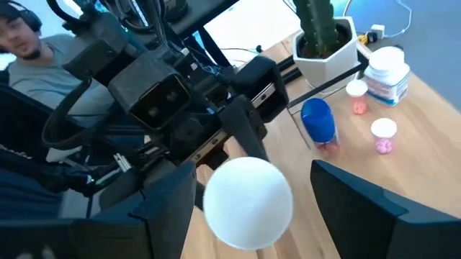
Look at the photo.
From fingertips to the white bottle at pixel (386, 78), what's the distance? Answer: About 29.9 cm
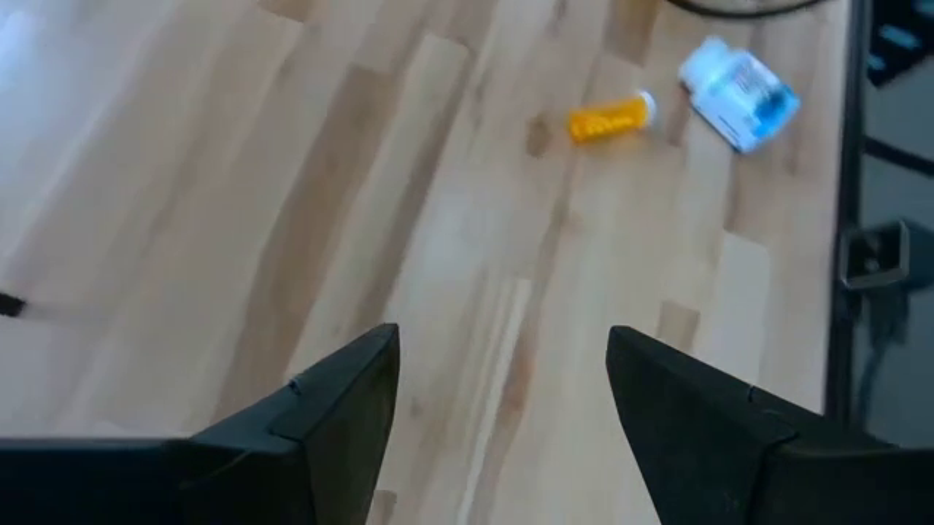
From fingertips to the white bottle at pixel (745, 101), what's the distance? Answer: About 34.1 cm
